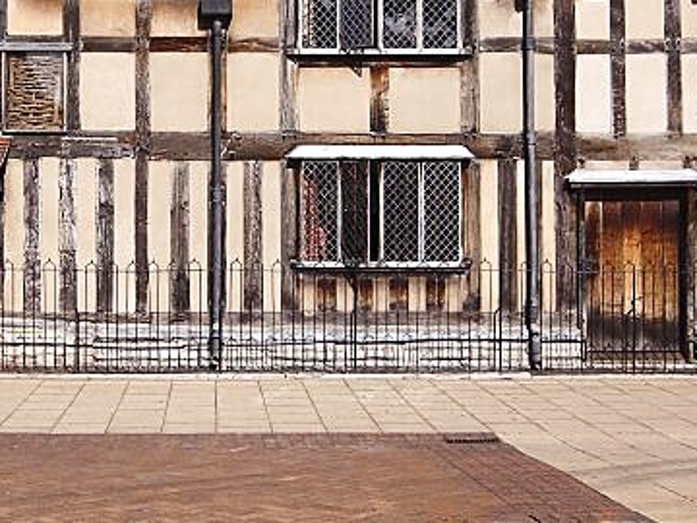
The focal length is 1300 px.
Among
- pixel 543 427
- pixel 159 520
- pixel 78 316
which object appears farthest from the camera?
pixel 78 316

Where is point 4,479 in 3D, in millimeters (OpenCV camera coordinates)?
(-2678, 1695, 10097)

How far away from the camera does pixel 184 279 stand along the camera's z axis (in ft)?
60.3

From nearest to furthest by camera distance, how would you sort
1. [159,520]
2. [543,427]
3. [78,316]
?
1. [159,520]
2. [543,427]
3. [78,316]

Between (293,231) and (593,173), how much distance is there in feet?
14.2

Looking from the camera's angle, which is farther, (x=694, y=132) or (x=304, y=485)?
(x=694, y=132)

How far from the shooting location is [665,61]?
62.5 feet

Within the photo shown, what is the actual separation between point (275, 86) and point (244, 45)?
74cm

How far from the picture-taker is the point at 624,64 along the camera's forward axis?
1898cm

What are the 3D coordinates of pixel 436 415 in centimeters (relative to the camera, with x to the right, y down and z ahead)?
(92, 162, 1408)

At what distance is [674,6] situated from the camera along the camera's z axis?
19.0 meters

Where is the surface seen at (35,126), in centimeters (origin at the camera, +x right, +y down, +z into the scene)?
(-448, -192, 1830)

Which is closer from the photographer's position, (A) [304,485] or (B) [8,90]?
(A) [304,485]

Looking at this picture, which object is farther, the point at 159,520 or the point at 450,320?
the point at 450,320

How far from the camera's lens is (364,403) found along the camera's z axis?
14896 millimetres

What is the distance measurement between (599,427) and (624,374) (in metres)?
4.71

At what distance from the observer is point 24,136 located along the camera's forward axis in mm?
18293

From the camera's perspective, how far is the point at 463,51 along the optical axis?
18709mm

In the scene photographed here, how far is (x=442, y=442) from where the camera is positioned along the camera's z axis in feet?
40.4

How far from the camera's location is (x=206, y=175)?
1852 cm

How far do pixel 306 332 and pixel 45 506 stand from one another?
9.55 meters

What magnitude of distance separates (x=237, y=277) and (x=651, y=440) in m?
7.55

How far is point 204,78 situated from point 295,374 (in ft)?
14.7
